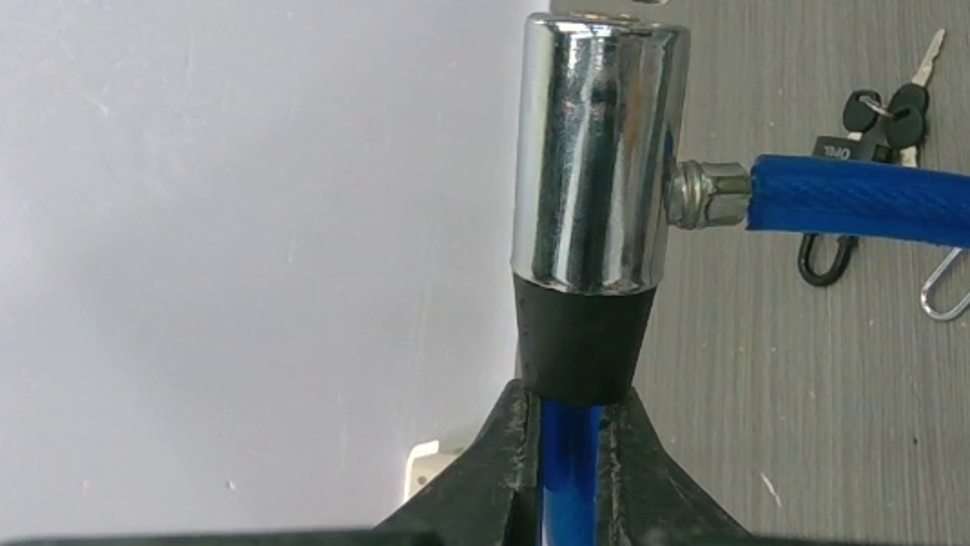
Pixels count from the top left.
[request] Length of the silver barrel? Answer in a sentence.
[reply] It measures roughly 1.5 in.
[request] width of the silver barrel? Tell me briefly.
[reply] Something like 0.9 in.
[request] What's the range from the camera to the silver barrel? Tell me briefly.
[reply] About 4.2 in.
